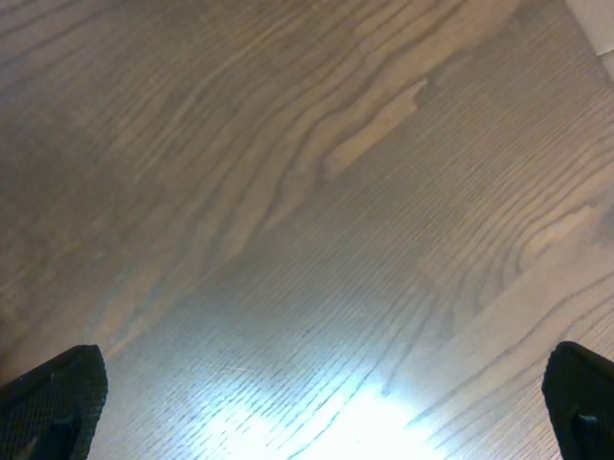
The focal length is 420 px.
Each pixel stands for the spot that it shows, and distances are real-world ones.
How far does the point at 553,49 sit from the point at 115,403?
19.01 inches

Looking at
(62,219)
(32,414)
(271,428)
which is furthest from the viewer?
(271,428)

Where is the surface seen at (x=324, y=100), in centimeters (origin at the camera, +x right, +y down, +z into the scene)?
(1.5, -10.6, 33.9)

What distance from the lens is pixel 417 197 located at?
0.356m

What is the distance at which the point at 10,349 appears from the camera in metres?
0.317

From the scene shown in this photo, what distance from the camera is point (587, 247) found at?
0.384 meters

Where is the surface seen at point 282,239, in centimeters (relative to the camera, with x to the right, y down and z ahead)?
(-2.0, 0.8, 34.1)

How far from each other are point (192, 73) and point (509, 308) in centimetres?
34.2

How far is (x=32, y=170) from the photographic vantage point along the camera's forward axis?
312 millimetres

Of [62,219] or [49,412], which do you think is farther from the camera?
[62,219]

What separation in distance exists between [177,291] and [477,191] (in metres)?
0.270

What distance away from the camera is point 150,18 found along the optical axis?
31.6 centimetres

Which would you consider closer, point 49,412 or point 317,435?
point 49,412

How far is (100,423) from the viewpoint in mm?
329

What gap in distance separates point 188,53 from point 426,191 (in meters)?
0.223

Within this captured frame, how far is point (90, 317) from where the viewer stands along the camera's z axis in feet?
1.062

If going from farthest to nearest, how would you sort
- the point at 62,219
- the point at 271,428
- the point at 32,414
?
the point at 271,428 → the point at 62,219 → the point at 32,414

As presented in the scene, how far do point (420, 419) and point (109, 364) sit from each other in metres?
0.267

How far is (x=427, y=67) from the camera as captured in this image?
0.350m

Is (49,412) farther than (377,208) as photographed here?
No

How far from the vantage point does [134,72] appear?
317 mm

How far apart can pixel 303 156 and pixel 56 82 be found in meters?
0.189

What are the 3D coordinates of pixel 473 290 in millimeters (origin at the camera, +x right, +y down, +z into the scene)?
(152, 55, 369)
